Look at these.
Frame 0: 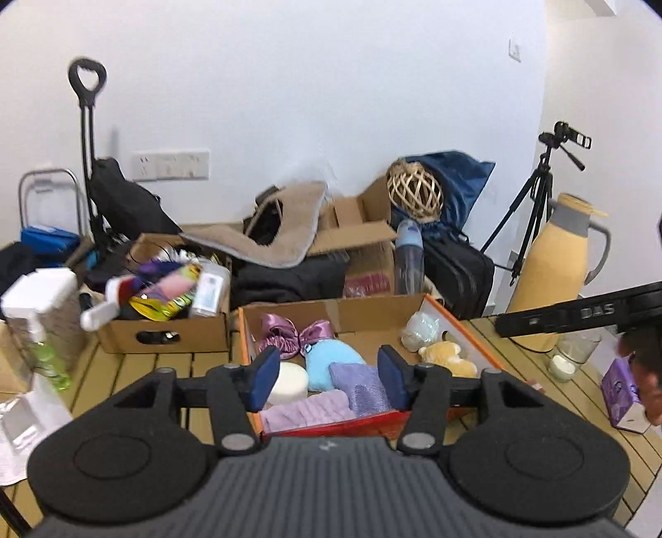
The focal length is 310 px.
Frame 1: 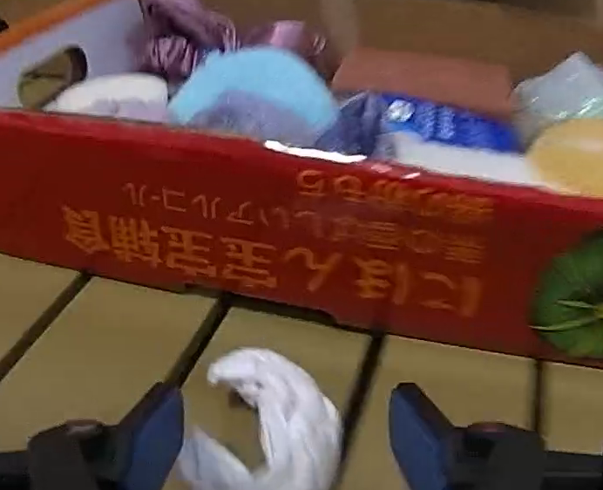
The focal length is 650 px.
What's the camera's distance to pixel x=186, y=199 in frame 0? 0.89 metres
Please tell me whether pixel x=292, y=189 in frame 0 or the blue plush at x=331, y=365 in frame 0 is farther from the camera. pixel x=292, y=189 in frame 0
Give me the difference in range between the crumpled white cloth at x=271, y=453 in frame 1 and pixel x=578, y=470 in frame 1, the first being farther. 0.08 metres
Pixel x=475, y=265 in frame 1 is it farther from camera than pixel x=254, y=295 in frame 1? nope
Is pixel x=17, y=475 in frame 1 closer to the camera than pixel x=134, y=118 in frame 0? yep
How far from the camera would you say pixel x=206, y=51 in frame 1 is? 0.39 metres
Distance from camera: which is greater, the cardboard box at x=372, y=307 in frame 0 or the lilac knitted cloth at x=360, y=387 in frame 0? the cardboard box
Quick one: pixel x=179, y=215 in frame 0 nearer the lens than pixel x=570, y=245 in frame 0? nope
